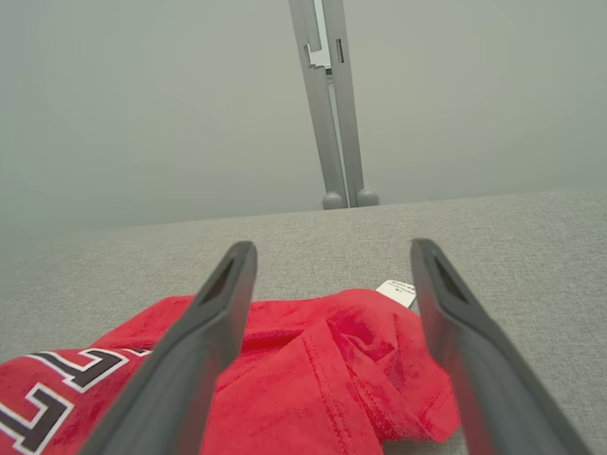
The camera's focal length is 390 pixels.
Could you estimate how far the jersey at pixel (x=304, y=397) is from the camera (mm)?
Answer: 199 millimetres
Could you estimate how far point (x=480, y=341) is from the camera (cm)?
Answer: 7.4 centimetres
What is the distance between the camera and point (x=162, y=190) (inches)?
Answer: 31.3 inches
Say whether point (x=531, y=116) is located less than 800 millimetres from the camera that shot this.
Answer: yes
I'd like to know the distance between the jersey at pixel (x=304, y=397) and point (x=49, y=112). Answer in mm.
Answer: 778 millimetres
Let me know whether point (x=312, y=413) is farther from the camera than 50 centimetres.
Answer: no
